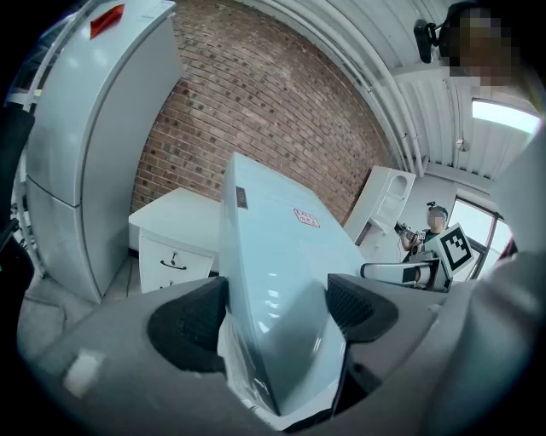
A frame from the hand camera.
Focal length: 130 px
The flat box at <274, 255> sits 0.093 m from the camera.
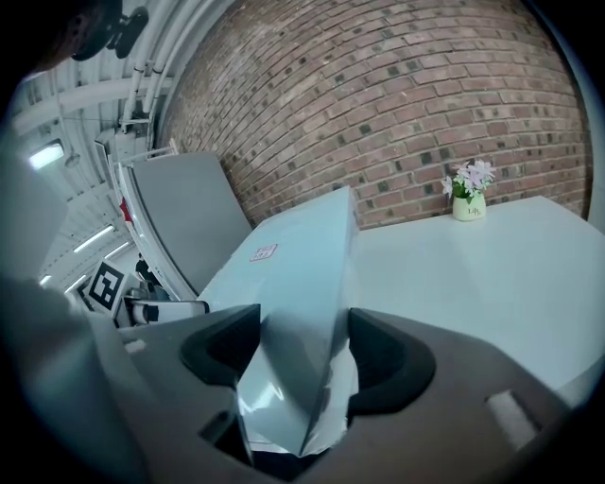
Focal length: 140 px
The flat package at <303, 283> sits 0.105 m from the camera.
